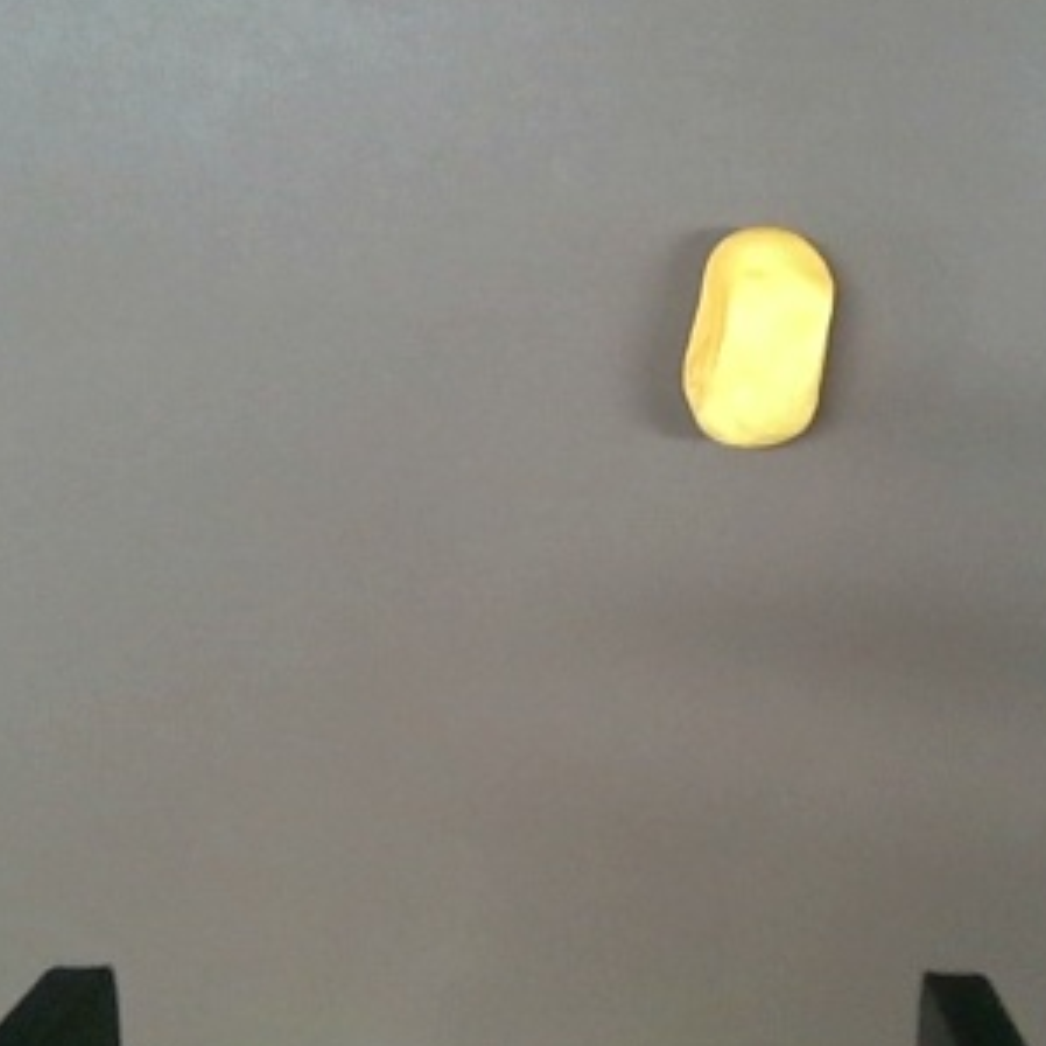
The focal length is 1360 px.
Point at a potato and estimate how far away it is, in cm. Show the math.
Location: (760, 341)
Opposite edges: (738, 449), (782, 229)
Size in pixels = √((782 - 738)² + (449 - 229)²) = 224 px
True size ≈ 9.4 cm
Depth = focal length · true size / size in pixels = 1360 · 9.4 / 224 = 57.1 cm
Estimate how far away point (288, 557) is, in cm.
64.4
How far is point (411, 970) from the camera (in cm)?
70.3
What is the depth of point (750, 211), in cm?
59.6
